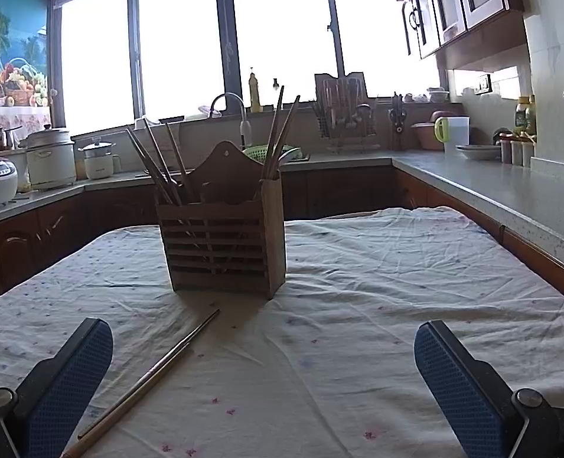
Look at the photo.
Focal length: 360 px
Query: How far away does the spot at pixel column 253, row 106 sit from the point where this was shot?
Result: Maybe 1.919 meters.
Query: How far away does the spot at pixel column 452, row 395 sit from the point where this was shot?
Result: Maybe 0.079 meters.
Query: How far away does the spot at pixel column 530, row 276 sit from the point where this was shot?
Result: Maybe 0.377 meters.
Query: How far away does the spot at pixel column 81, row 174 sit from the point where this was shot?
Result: Maybe 1.817 meters.
